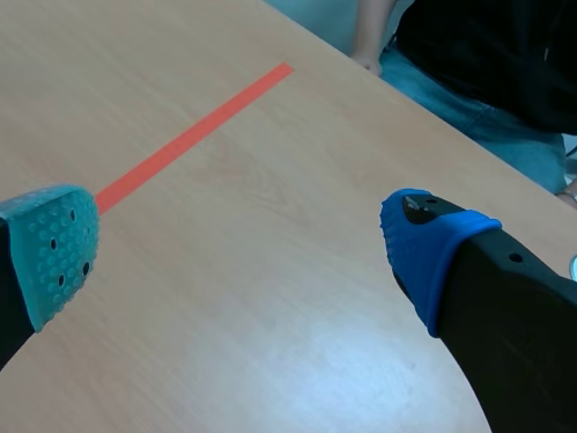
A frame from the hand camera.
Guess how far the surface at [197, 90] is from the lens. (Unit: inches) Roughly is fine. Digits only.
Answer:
21
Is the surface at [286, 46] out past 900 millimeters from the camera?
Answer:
no
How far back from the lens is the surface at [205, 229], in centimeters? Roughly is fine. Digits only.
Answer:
44
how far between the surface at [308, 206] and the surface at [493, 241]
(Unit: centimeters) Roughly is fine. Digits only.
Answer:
39
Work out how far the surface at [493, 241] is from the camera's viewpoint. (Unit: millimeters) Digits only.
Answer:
93
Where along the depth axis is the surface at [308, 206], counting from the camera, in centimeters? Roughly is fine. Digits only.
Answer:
48
